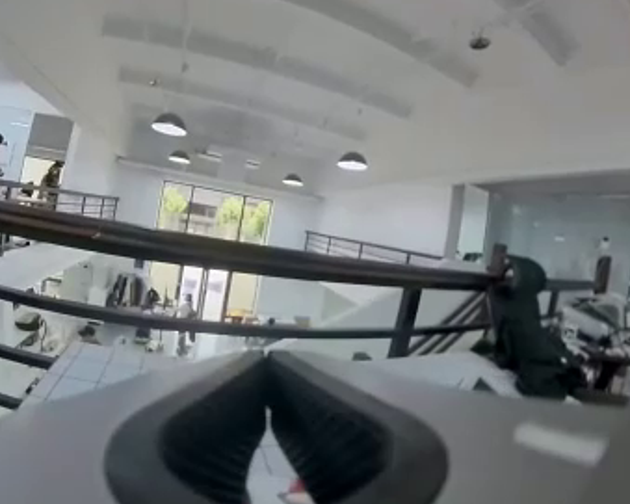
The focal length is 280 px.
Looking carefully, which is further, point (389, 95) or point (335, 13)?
point (389, 95)

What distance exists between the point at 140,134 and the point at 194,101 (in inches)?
68.73

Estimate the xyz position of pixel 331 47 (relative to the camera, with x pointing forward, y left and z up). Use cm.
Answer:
(340.3, -34.9, 288.2)

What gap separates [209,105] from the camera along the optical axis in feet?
16.65

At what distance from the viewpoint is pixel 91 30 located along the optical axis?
8.054 feet

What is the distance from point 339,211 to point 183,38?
5033 mm

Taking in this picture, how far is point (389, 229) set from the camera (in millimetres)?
5602

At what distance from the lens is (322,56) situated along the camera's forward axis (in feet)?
11.95

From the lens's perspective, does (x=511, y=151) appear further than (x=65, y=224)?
Yes

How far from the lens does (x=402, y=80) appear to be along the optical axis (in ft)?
13.33

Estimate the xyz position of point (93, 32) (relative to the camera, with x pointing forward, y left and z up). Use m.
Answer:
(2.509, 3.137, 3.195)

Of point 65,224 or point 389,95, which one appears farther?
point 389,95

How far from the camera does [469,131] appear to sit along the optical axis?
167.11 inches

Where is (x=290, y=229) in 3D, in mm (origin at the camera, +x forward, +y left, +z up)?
(7216, 613, 570)

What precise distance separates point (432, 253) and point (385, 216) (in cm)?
134.3

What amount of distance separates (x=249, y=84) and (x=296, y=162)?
2.74m

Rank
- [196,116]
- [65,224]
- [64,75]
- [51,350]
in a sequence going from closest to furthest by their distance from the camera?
1. [65,224]
2. [64,75]
3. [51,350]
4. [196,116]

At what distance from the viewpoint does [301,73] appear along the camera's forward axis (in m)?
4.01

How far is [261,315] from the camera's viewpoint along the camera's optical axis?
7.01m

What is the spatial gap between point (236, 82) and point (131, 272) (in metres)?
5.27

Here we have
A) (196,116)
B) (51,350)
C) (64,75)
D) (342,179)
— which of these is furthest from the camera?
(342,179)

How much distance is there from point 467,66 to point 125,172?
282.43 inches

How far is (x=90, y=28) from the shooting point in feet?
7.83
